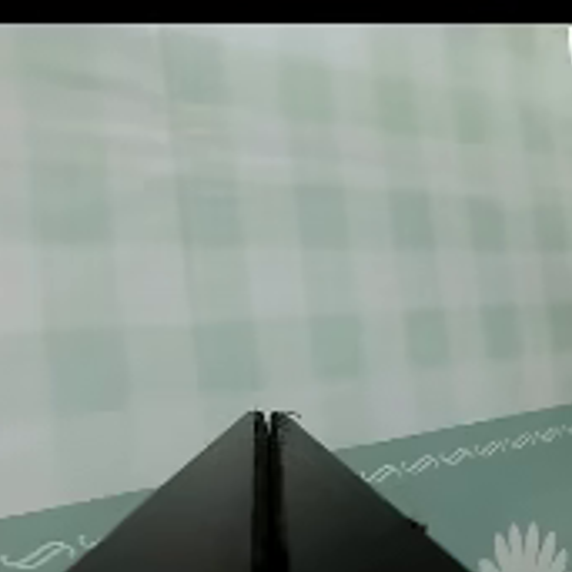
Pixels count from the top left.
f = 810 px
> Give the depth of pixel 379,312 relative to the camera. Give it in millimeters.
481 mm
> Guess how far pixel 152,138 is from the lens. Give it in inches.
15.9 in
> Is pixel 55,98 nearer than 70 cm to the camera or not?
yes
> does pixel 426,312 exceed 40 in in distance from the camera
no
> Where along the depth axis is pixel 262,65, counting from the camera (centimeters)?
45.7 cm
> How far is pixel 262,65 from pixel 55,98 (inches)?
5.1 in
